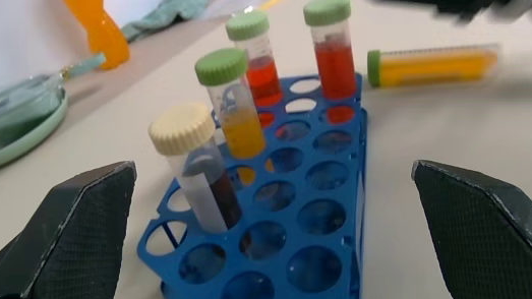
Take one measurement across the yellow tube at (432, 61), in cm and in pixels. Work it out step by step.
True size ~ 3.3 cm
Edges: (432, 49), (433, 82)
Apparent size = sqrt((433 - 432)**2 + (82 - 49)**2) = 33 px
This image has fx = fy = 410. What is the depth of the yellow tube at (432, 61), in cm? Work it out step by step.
Distance = focal length * true size / apparent size = 410 * 3.3 / 33 = 41.0 cm
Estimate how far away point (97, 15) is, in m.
0.659
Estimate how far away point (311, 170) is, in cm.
25.9
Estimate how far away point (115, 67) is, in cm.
70.9
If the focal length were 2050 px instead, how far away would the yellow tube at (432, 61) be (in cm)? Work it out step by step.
Distance = focal length * true size / apparent size = 2050 * 3.3 / 33 = 205.0 cm
